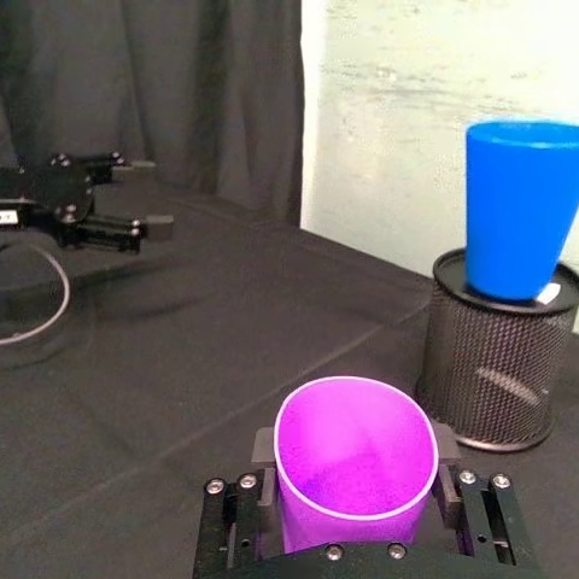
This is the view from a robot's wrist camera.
[request] What's the span of the blue cup at pixel <528, 168> along its longest direction?
Options: 0.04 m | 0.06 m | 0.09 m | 0.02 m
[reply] 0.09 m
[request] How much distance lies between the blue cup at pixel <528, 168> and the purple cup at pixel <355, 440>, point to point?
Options: 0.14 m | 0.05 m | 0.08 m
[reply] 0.14 m
